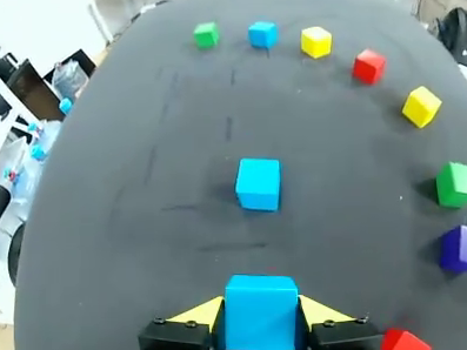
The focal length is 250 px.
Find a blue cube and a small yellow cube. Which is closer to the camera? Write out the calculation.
Blue cube: at (257, 183), depth: about 18.2 cm
Small yellow cube: at (314, 39), depth: about 26.2 cm
Depths: 18.2 < 26.2
Closer: blue cube
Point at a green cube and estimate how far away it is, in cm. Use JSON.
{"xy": [455, 183], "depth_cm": 16.5}
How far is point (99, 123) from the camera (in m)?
0.282
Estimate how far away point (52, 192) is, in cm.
24.6
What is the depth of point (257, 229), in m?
0.200
